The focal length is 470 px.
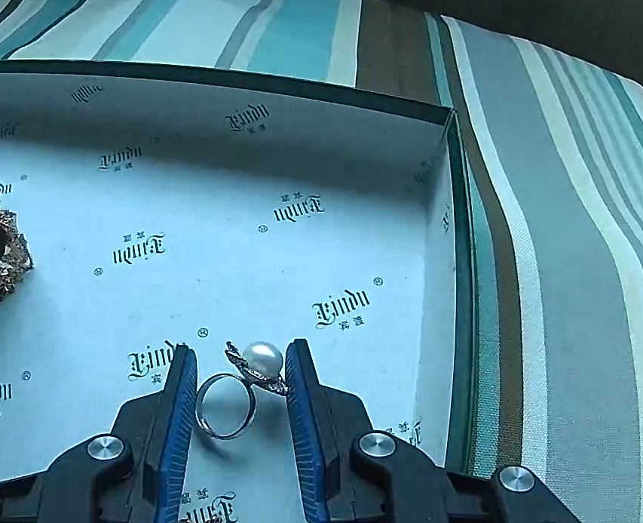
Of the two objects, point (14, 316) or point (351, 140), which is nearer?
point (14, 316)

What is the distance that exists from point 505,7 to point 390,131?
497mm

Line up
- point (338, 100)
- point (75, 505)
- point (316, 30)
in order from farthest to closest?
point (316, 30) > point (338, 100) > point (75, 505)

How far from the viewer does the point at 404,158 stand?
173 millimetres

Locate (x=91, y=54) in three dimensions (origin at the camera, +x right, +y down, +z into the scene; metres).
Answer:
(-0.131, -0.122, 0.226)

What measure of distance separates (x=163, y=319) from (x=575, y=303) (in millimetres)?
154

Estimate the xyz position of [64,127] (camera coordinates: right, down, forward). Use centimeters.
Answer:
(-11.5, -6.1, 17.9)

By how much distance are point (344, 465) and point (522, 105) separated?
258 millimetres

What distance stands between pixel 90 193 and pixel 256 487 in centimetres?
12.6

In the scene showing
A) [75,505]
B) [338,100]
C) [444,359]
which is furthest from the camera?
[338,100]

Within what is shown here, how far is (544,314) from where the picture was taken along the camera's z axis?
16.0 cm

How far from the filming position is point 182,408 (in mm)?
94

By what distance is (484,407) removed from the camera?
13.8 centimetres

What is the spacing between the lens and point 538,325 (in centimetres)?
15.7

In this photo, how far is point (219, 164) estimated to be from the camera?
17.8cm

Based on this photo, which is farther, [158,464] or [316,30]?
[316,30]

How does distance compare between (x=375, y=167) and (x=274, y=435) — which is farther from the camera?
(x=375, y=167)

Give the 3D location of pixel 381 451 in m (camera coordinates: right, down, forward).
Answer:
(0.012, 0.035, 0.079)

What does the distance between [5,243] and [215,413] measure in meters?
0.09

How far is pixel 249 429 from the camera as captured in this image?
0.12m

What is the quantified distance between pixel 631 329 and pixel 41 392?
0.22 metres

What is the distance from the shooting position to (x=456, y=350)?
11.5 centimetres

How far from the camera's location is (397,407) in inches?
5.21
